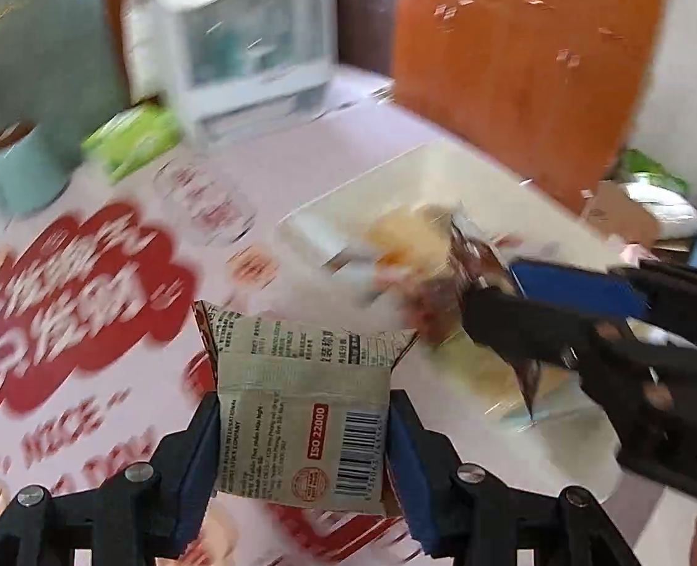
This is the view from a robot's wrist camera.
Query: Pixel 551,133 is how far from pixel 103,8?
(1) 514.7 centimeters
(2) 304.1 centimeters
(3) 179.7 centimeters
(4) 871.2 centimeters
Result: 3
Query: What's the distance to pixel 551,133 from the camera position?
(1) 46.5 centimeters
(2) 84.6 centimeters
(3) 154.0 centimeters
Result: 3
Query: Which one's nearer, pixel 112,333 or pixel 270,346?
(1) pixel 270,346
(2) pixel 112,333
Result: 1
